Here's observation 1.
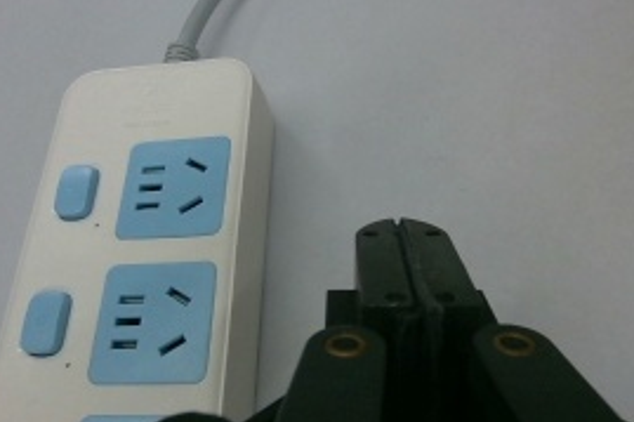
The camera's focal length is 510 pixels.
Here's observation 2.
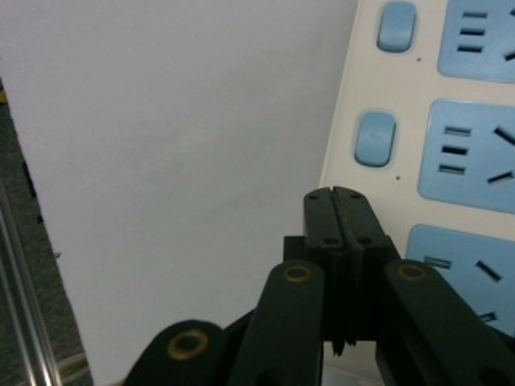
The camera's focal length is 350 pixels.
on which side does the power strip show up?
right

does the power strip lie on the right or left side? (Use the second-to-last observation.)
left

